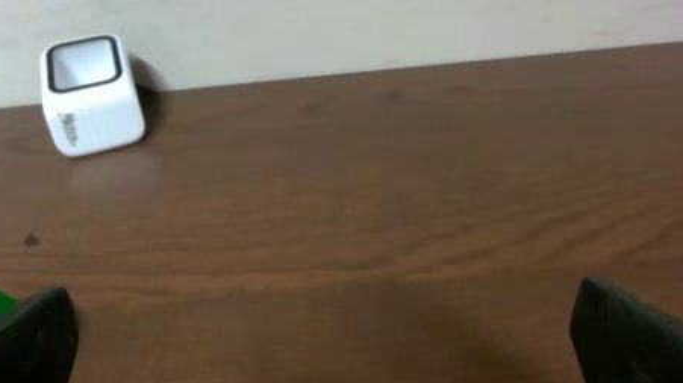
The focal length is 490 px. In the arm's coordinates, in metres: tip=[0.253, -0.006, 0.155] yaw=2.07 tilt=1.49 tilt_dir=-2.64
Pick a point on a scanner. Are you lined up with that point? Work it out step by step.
Scanner: at (91, 97)
Going straight down, the gripper lands: below the picture
Offset right in the picture ≈ -0.227 m
Offset up in the picture ≈ 0.363 m
Picture right, in the arm's axes = (cos(yaw), sin(yaw)) = (cos(2.07), sin(2.07)) = (-0.479, 0.878)
Picture up, in the arm's axes = (-sin(yaw), cos(yaw)) = (-0.878, -0.479)
Move = offset right · picture right + offset up · picture up = -0.227 · (-0.479, 0.878) + 0.363 · (-0.878, -0.479) = (-0.210, -0.373) m
New position = tip + move = (0.253, -0.006) + (-0.210, -0.373) = (0.043, -0.379) m
Distance to move = √((-0.210)² + (-0.373)²) = 0.428 m
Lined up (within 0.02 m)? 0.428 ≥ 0.02, so no
